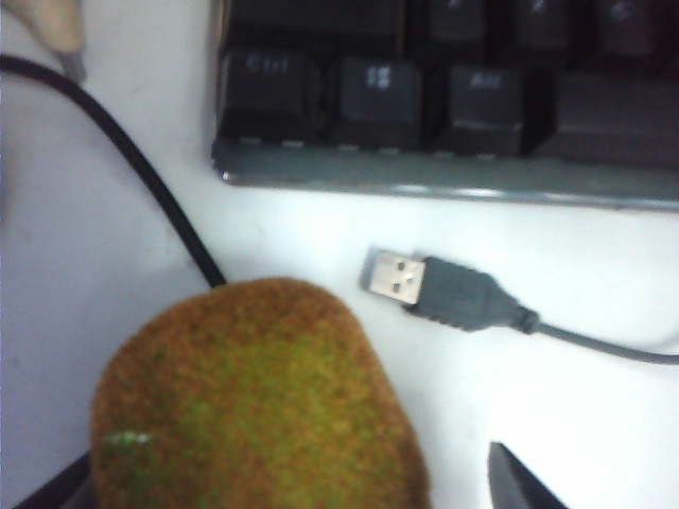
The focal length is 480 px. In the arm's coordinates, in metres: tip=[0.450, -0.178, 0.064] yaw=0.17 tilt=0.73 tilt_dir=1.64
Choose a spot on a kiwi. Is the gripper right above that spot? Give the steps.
Kiwi: pixel (256, 398)
Going straight down, the gripper lands at: (301, 448)
Gap right in the picture ≈ -0.007 m
Gap up in the picture ≈ 0.011 m
Picture right, in the arm's axes = (cos(yaw), sin(yaw)) = (cos(0.17), sin(0.17)) = (0.986, 0.169)
Picture up, in the arm's axes = (-sin(yaw), cos(yaw)) = (-0.169, 0.986)
Move = gap right × picture right + gap up × picture up = -0.007 × (0.986, 0.169) + 0.011 × (-0.169, 0.986) = (-0.009, 0.010) m
Target = tip + move = (0.450, -0.178) + (-0.009, 0.010) = (0.441, -0.168) m
Distance to move = √((-0.009)² + 0.010²) = 0.013 m
Lined up (within 0.02 m)? 0.013 < 0.02, so yes
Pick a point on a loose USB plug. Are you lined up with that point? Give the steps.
Loose USB plug: pixel (424, 287)
Going straight down, the gripper lands at: (301, 448)
Gap right in the picture ≈ 0.031 m
Gap up in the picture ≈ 0.036 m
Picture right, in the arm's axes = (cos(yaw), sin(yaw)) = (cos(0.17), sin(0.17)) = (0.986, 0.169)
Picture up, in the arm's axes = (-sin(yaw), cos(yaw)) = (-0.169, 0.986)
Move = gap right × picture right + gap up × picture up = 0.031 × (0.986, 0.169) + 0.036 × (-0.169, 0.986) = (0.024, 0.041) m
Target = tip + move = (0.450, -0.178) + (0.024, 0.041) = (0.474, -0.137) m
Distance to move = √(0.024² + 0.041²) = 0.048 m
Lined up (within 0.02 m)? 0.048 ≥ 0.02, so no
